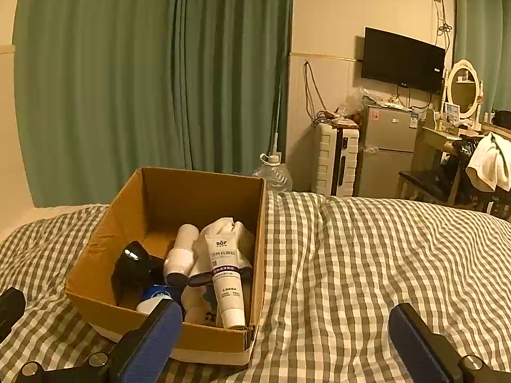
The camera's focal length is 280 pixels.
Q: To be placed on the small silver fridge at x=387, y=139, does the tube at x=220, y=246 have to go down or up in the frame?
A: Up
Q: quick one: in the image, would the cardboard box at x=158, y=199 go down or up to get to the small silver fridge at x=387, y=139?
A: Up
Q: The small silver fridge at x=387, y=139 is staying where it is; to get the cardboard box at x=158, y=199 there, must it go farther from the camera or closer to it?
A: Farther
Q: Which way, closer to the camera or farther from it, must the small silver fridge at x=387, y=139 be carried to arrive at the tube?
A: Closer
